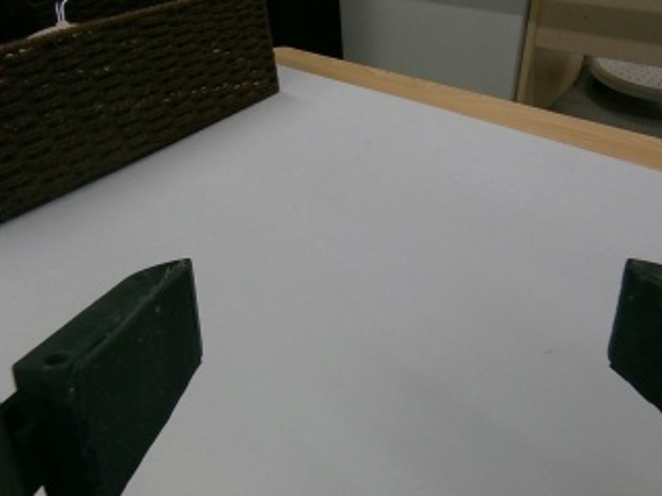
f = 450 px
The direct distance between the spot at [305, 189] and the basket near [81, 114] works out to 8.0 in.
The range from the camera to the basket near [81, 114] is 15.8 in.
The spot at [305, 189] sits 15.2 in from the camera.
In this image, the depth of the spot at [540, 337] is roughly 9.7 in.
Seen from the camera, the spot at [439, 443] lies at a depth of 8.4 in.
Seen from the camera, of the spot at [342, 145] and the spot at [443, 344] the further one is the spot at [342, 145].
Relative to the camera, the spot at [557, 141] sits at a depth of 15.5 in.
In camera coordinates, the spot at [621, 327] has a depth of 3.3 in.
